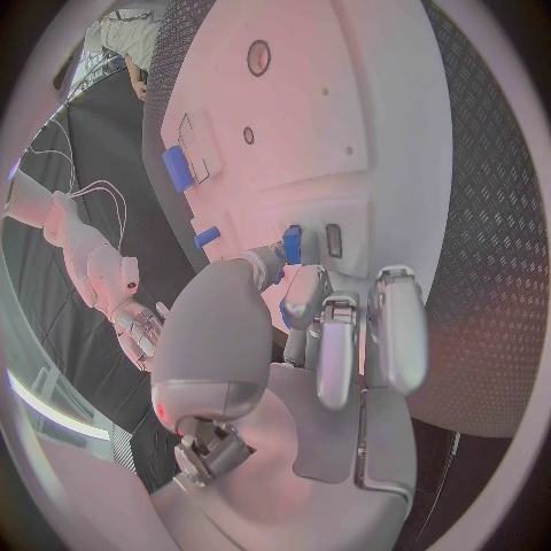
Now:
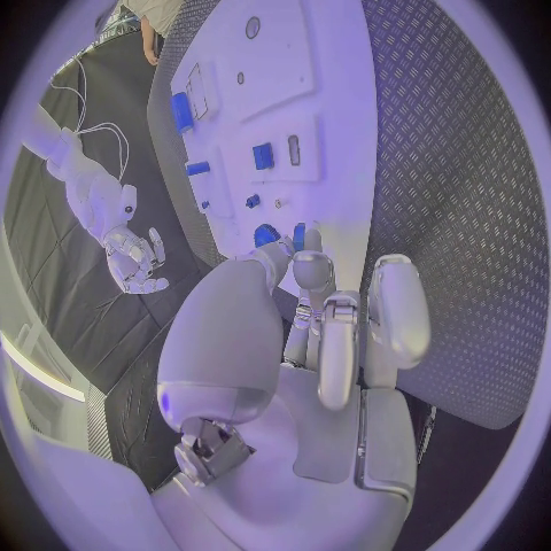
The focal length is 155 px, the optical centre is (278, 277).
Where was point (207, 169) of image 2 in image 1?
[217, 235]
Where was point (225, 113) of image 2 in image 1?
[232, 176]
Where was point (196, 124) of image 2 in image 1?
[198, 185]
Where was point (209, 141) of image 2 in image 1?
[216, 205]
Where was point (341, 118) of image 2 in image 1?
[399, 209]
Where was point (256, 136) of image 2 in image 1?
[280, 213]
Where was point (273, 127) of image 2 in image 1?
[304, 208]
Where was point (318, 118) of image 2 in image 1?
[368, 204]
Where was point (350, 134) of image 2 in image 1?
[409, 229]
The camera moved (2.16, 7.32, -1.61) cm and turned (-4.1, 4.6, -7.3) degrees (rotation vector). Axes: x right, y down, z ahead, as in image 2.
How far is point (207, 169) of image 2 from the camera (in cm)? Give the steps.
Same point in image 1: (217, 235)
Lens distortion: too large to triangulate
Depth ≈ 22.8 cm
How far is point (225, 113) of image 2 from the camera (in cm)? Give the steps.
Same point in image 1: (232, 176)
Lens distortion: too large to triangulate
Depth ≈ 16.1 cm
